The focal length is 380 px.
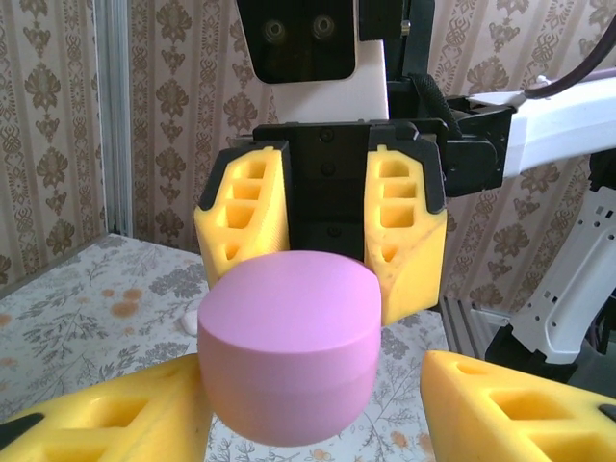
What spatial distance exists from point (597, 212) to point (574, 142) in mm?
128

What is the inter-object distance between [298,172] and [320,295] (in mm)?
97

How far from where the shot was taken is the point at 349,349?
2.63 inches

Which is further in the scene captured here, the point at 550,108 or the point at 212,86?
the point at 212,86

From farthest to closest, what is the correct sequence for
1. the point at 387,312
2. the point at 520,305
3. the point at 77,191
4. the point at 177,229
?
the point at 177,229 → the point at 520,305 → the point at 77,191 → the point at 387,312

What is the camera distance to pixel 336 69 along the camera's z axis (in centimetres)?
14.5

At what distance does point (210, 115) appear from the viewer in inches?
28.84

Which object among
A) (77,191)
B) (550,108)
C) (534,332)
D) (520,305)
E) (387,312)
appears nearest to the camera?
(387,312)

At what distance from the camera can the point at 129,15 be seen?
686mm

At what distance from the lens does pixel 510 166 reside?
0.269m

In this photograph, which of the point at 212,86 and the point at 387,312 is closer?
the point at 387,312

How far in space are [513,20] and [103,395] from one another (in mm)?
727

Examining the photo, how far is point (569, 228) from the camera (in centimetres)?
69.2

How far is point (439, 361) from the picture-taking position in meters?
0.082

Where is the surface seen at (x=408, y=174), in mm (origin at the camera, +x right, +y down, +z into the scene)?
(34, -20, 130)

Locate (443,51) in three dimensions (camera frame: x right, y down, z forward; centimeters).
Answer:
(22.0, -30.1, 62.1)

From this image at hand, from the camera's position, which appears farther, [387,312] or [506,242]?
[506,242]

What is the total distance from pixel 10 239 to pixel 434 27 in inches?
30.41

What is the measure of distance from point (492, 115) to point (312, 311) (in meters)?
0.223

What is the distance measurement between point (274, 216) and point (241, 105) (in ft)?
2.105

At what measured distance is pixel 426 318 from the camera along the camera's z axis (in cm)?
71.2

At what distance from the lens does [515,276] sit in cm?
74.7

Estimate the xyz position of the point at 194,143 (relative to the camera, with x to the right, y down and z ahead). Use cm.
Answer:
(-23.6, -17.8, 76.0)
